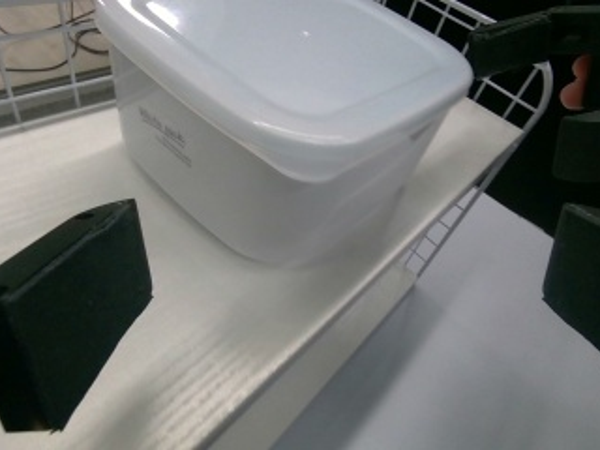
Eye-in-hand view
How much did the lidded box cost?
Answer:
Can't tell from the photo.
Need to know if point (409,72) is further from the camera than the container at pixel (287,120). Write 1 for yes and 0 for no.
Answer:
1
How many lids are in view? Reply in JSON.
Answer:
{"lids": 1}
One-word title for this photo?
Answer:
Container
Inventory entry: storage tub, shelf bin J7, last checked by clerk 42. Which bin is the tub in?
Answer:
Bin J7
